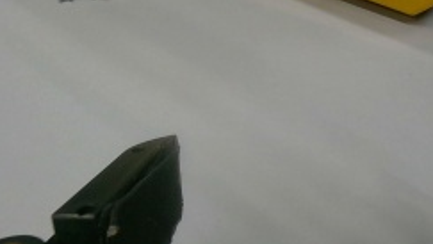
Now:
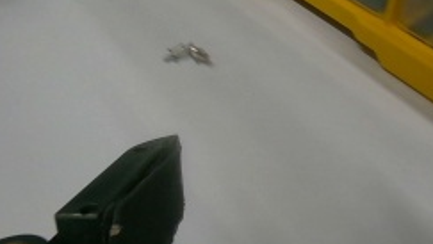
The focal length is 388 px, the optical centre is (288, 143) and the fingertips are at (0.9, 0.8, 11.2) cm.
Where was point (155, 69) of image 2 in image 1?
[54, 13]
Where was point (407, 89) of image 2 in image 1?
out of view
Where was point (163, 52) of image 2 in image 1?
out of view
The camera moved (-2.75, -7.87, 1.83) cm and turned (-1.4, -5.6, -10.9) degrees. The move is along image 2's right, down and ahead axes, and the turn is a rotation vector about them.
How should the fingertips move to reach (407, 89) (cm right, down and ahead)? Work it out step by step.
Match in image 1: out of view, so can't triangulate
Depth by eye ≈ 25.7 cm
Right of the camera = (x - centre x) · depth / focal length = (407 - 288) · 25.7 / 388 = 7.9 cm
Down from the camera = (y - centre y) · depth / focal length = (89 - 143) · 25.7 / 388 = -3.6 cm
From the fingertips = (right, down, depth) - fingertips = (7.9, -3.6, 25.7) - (0.9, 0.8, 11.2) = (7.0, -4.4, 14.5) cm
Between the fingers? no
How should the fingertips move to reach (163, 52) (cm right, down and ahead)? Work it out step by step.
Match in image 1: out of view, so can't triangulate
Depth by eye ≈ 28.0 cm
Right of the camera = (x - centre x) · depth / focal length = (163 - 288) · 28.0 / 388 = -9.0 cm
Down from the camera = (y - centre y) · depth / focal length = (52 - 143) · 28.0 / 388 = -6.6 cm
From the fingertips = (right, down, depth) - fingertips = (-9.0, -6.6, 28.0) - (0.9, 0.8, 11.2) = (-9.9, -7.4, 16.8) cm
Between the fingers? no
